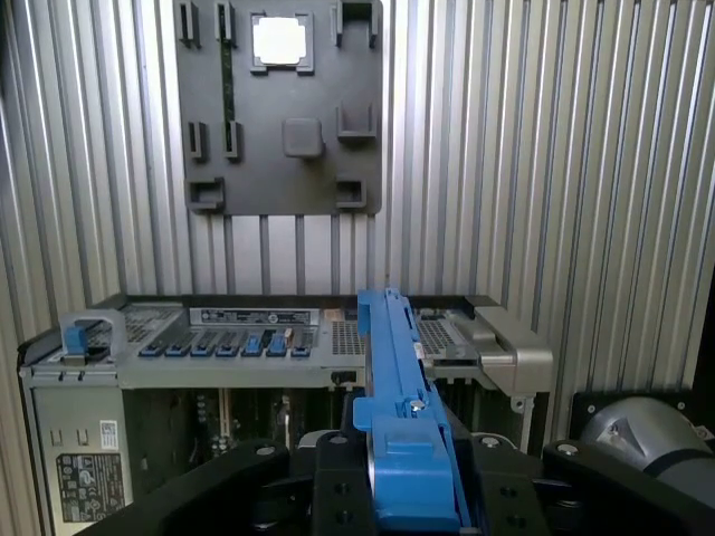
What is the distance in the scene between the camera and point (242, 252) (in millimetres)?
486

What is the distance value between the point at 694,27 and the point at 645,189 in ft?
0.581

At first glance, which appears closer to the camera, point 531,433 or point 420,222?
point 531,433

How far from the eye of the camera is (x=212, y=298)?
1.574 ft

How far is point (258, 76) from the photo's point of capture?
44.5 centimetres

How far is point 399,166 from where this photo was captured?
483mm

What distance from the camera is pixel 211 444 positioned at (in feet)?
1.676

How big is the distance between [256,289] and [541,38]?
413mm

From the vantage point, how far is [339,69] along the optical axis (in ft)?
1.472

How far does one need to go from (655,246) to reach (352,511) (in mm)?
569

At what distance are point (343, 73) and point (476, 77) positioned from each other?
0.144 m

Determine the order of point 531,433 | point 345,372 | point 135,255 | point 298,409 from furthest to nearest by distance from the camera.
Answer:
point 298,409, point 135,255, point 531,433, point 345,372

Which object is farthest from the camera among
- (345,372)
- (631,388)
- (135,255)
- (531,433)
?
(631,388)

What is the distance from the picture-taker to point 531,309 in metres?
0.522

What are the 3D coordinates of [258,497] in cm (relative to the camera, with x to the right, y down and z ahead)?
(-2.3, 5.3, 10.5)

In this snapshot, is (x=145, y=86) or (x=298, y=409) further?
(x=298, y=409)

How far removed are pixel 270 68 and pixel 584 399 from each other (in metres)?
0.535

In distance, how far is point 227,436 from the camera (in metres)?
0.512

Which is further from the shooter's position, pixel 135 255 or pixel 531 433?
pixel 135 255

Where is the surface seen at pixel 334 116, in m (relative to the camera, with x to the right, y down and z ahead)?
(-0.023, -0.163, 0.457)

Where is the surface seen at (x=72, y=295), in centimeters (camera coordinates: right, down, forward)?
(-31.4, 2.3, 48.2)

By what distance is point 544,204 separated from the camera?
502mm

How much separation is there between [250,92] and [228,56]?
0.039 meters
